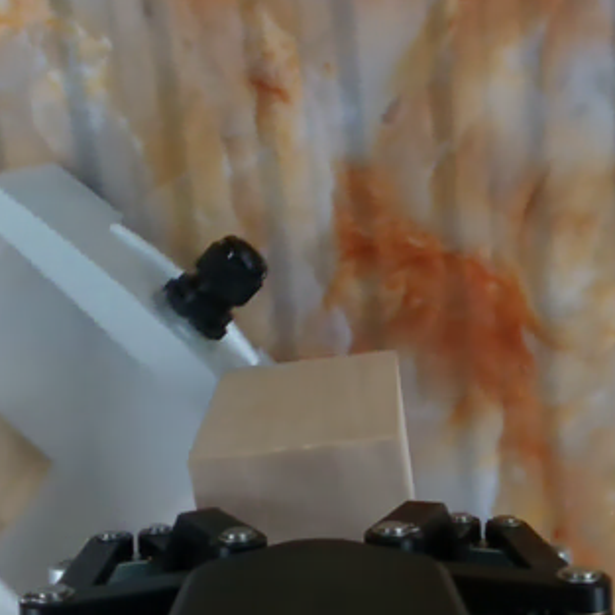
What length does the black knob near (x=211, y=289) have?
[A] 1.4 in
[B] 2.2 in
[A] 1.4 in
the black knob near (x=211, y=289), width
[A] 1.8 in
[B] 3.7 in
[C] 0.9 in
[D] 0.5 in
[C] 0.9 in
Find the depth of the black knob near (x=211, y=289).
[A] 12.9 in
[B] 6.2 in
[A] 12.9 in
